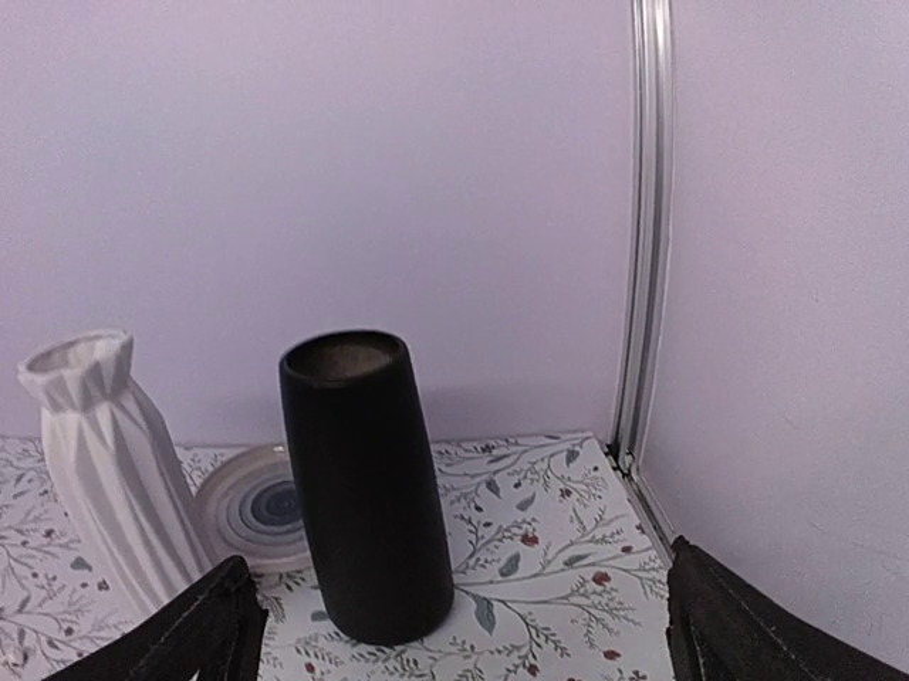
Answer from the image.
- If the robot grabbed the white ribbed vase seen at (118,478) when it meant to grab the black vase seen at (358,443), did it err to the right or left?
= left
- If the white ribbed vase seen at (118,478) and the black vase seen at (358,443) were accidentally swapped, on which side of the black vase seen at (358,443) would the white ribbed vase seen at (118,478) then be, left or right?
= right
